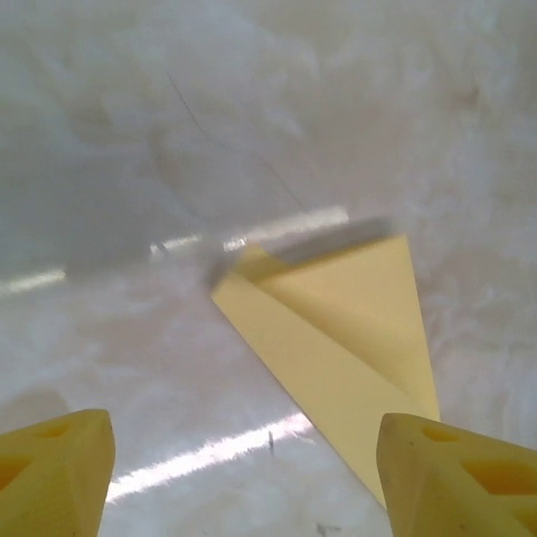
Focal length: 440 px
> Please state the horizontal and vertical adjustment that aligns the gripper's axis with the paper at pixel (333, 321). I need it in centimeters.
Right 3.4 cm, down 2.2 cm.
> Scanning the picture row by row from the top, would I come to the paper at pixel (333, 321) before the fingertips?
Yes.
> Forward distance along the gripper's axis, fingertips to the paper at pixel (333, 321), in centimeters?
8.0 cm.
